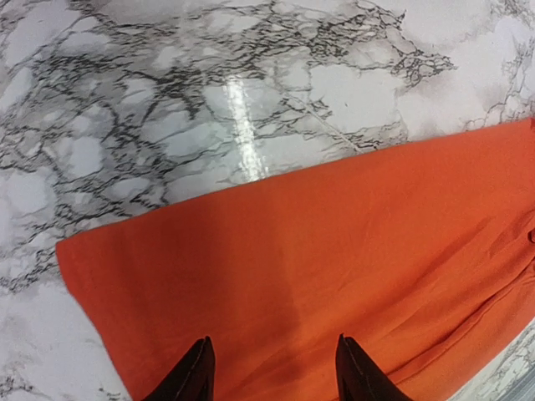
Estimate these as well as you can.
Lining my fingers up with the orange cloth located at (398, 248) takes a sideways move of 0.073 meters right.
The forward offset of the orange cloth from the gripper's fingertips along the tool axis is 0.068 meters.
